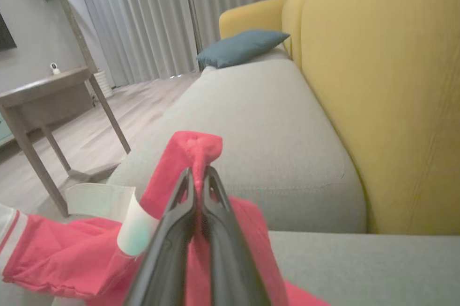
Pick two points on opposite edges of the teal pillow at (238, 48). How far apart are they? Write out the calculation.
Physical span ~ 54.7 cm
Edge pixels: (200, 63), (282, 32)
Span in pixels = sqrt((282 - 200)**2 + (63 - 32)**2) = 88 px
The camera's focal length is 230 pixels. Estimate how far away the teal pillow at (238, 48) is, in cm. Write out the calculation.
Distance = focal length * physical span / span in pixels = 230 * 54.7 / 88 = 143.0 cm
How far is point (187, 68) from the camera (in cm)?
358.7
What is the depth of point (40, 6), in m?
2.708
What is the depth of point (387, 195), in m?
0.361
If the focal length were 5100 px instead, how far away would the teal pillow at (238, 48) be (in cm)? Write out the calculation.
Distance = focal length * physical span / span in pixels = 5100 * 54.7 / 88 = 3170.1 cm
